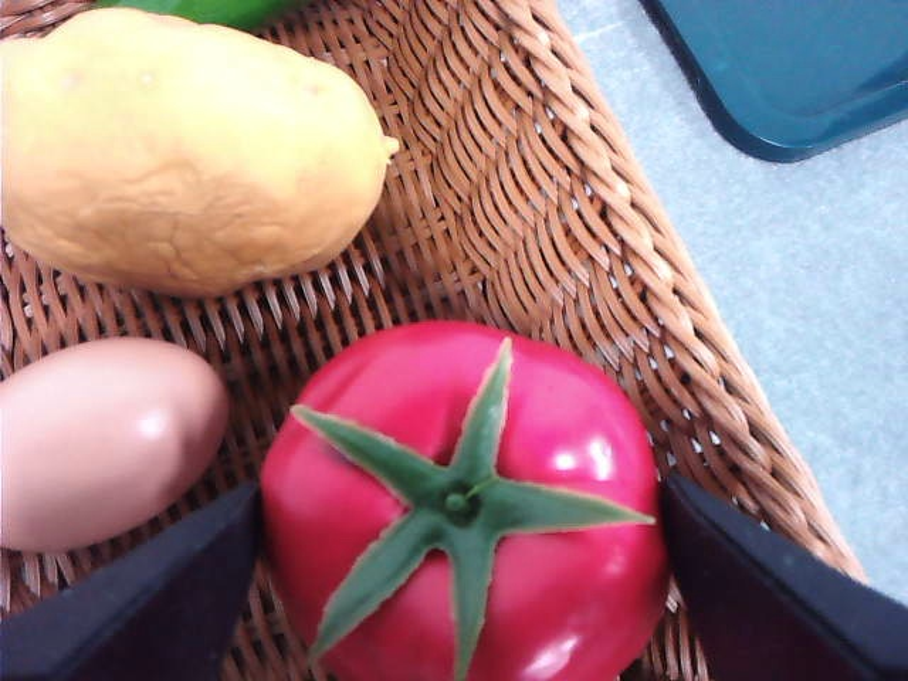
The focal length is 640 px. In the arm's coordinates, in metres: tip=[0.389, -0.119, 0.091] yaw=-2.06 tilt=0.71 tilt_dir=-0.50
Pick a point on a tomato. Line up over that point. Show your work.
Tomato: pixel (468, 497)
Spot straight below the gripper: (469, 495)
Error right in the image ≈ 0.000 m
Error up in the image ≈ -0.001 m
Image right, in the arm's axes = (cos(yaw), sin(yaw)) = (cos(-2.06), sin(-2.06)) = (-0.470, -0.883)
Image up, in the arm's axes = (-sin(yaw), cos(yaw)) = (0.883, -0.470)
Move = error right × image right + error up × image up = 0.000 × (-0.470, -0.883) + (-0.001) × (0.883, -0.470) = (-0.001, 0.000) m
Goal = tip + move = (0.389, -0.119) + (-0.001, 0.000) = (0.388, -0.119) m
Distance to move = √((-0.001)² + 0.000²) = 0.001 m
Already lined up (within 0.02 m)? 0.001 < 0.02, so yes
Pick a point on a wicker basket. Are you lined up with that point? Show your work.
Wicker basket: pixel (566, 213)
Spot straight below the gripper: (469, 495)
Error right in the image ≈ 0.023 m
Error up in the image ≈ 0.067 m
Image right, in the arm's axes = (cos(yaw), sin(yaw)) = (cos(-2.06), sin(-2.06)) = (-0.470, -0.883)
Image up, in the arm's axes = (-sin(yaw), cos(yaw)) = (0.883, -0.470)
Move = error right × image right + error up × image up = 0.023 × (-0.470, -0.883) + 0.067 × (0.883, -0.470) = (0.048, -0.052) m
Goal = tip + move = (0.389, -0.119) + (0.048, -0.052) = (0.437, -0.171) m
Distance to move = √(0.048² + (-0.052)²) = 0.071 m
Lined up (within 0.02 m)? 0.071 ≥ 0.02, so no
